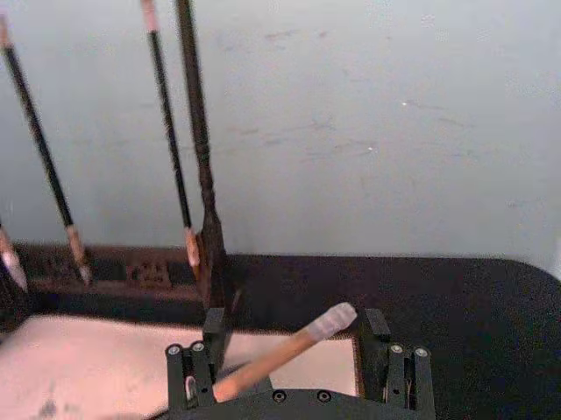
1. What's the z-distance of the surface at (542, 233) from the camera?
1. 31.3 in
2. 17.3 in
2. 17.3 in
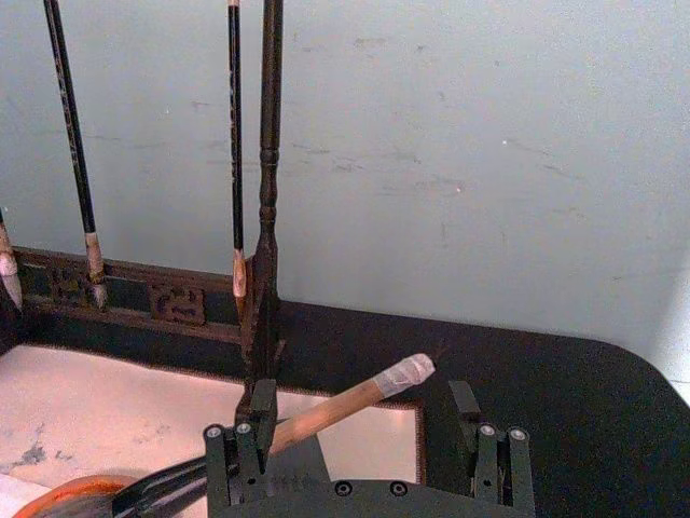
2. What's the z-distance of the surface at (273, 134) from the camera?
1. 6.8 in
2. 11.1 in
2. 11.1 in
